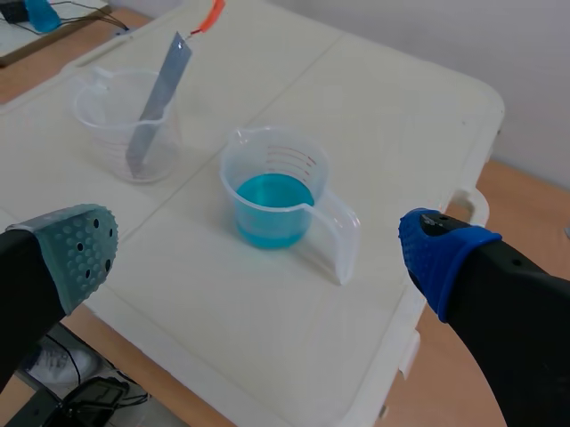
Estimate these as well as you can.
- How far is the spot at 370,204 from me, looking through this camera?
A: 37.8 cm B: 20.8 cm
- A
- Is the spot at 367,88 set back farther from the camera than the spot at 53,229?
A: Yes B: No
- A
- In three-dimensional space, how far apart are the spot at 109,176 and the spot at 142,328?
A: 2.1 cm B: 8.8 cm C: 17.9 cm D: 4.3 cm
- C
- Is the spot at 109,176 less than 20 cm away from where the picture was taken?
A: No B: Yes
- A
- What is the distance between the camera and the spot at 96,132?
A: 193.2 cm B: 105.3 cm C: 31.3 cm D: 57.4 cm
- C
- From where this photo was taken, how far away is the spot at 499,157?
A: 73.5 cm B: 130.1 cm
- A
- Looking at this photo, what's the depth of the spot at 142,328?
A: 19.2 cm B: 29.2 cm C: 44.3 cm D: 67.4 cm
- B
